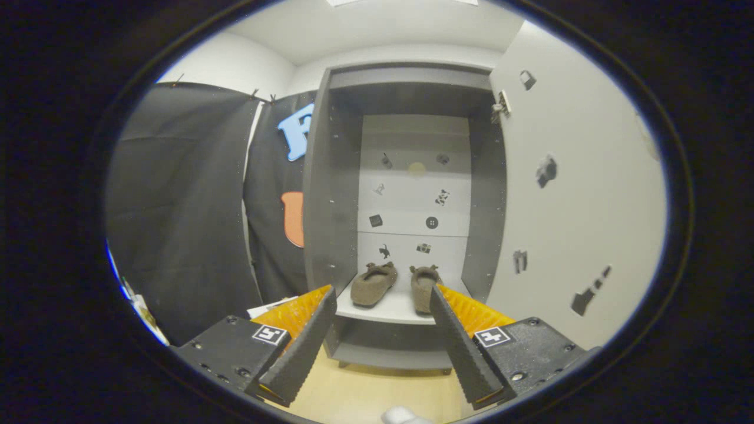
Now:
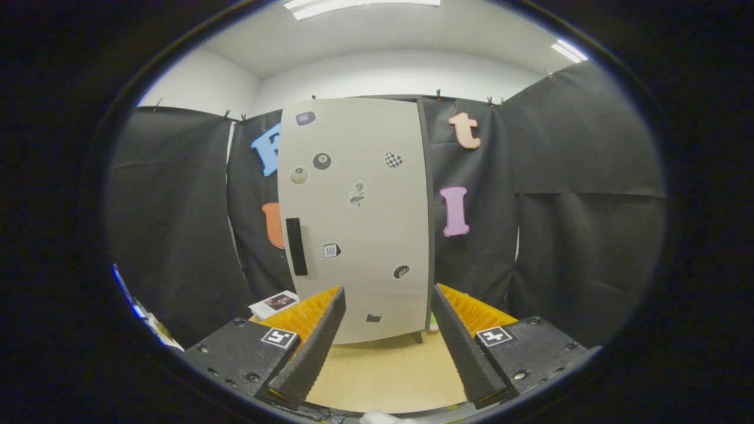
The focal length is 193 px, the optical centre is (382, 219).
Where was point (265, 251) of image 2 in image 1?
[279, 245]
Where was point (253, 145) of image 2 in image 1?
[280, 126]
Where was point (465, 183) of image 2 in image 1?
hidden
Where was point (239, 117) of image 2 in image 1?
[268, 97]
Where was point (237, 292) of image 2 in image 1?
[242, 289]
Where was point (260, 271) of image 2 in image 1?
[271, 267]
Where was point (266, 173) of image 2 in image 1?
[291, 158]
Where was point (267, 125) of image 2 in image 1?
[298, 106]
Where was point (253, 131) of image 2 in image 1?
[282, 112]
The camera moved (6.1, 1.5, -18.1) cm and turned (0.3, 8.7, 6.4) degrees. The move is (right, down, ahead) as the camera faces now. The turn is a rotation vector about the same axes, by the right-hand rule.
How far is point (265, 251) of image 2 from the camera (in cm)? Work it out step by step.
Match in image 1: (279, 245)
Lens distortion: too large to triangulate
Depth ≈ 95.2 cm
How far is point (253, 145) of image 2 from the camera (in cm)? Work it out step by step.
Match in image 1: (280, 126)
Lens distortion: too large to triangulate
Depth ≈ 93.1 cm
